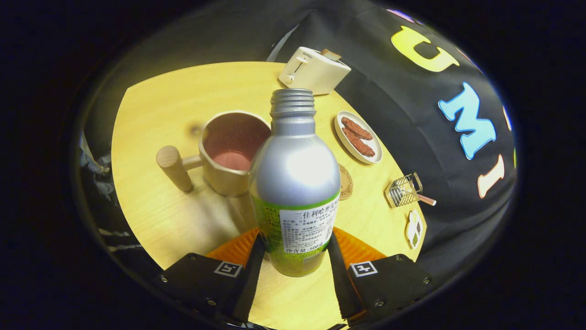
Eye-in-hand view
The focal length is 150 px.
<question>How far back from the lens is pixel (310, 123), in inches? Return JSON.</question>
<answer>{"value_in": 3.3}</answer>
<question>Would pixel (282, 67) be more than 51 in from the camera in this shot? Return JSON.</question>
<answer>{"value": false}</answer>
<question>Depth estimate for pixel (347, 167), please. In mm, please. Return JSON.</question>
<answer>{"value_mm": 349}</answer>
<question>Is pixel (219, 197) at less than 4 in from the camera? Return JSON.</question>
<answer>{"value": false}</answer>
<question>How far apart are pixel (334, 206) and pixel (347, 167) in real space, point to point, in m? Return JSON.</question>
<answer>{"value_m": 0.276}</answer>
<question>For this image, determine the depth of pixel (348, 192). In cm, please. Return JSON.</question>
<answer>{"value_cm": 30.9}</answer>
